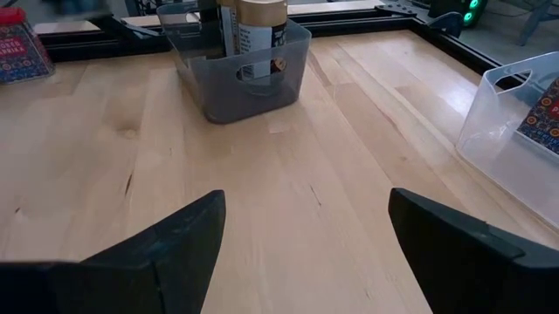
Compare the depth of the grey bin located at (240, 71) and the spot at pixel (381, 82). Which is farther?
The spot at pixel (381, 82)

Which one is deeper in the image, the spot at pixel (368, 80) or the spot at pixel (24, 185)?
The spot at pixel (368, 80)

Is it the spot at pixel (248, 191) or the spot at pixel (39, 54) that's closer to the camera?
The spot at pixel (248, 191)

